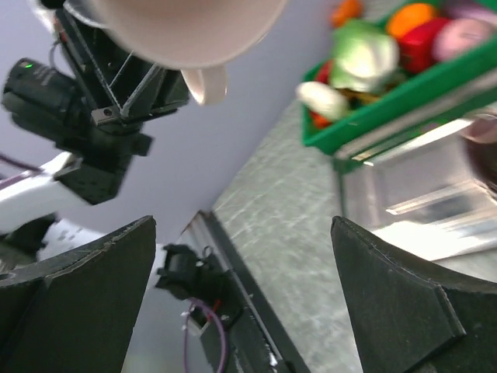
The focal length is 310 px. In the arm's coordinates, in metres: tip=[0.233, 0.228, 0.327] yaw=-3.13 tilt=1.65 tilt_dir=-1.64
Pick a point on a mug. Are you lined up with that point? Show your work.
Mug: at (192, 36)
Going straight down, the gripper lands at: (467, 368)
Offset right in the image ≈ 0.035 m, after correcting for the viewing angle (in raw pixels, the point is left of the landing spot)
Offset up in the image ≈ 0.044 m
Image right, in the arm's axes = (cos(yaw), sin(yaw)) = (cos(-3.13), sin(-3.13)) = (-1.000, -0.012)
Image up, in the arm's axes = (-sin(yaw), cos(yaw)) = (0.012, -1.000)
Move = offset right × image right + offset up × image up = 0.035 × (-1.000, -0.012) + 0.044 × (0.012, -1.000) = (-0.034, -0.044) m
Target = tip + move = (0.233, 0.228) + (-0.034, -0.044) = (0.199, 0.184) m
Length of the move = √((-0.034)² + (-0.044)²) = 0.056 m
Lined up (within 0.02 m)? 0.056 ≥ 0.02, so no
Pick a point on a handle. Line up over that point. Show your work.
Handle: at (206, 83)
Going straight down, the gripper lands at: (467, 368)
Offset right in the image ≈ 0.020 m, after correcting for the viewing angle (in raw pixels, the point is left of the landing spot)
Offset up in the image ≈ 0.050 m
Image right, in the arm's axes = (cos(yaw), sin(yaw)) = (cos(-3.13), sin(-3.13)) = (-1.000, -0.012)
Image up, in the arm's axes = (-sin(yaw), cos(yaw)) = (0.012, -1.000)
Move = offset right × image right + offset up × image up = 0.020 × (-1.000, -0.012) + 0.050 × (0.012, -1.000) = (-0.019, -0.050) m
Target = tip + move = (0.233, 0.228) + (-0.019, -0.050) = (0.214, 0.178) m
Length of the move = √((-0.019)² + (-0.050)²) = 0.053 m
Lined up before the move (within 0.02 m)? 0.053 ≥ 0.02, so no
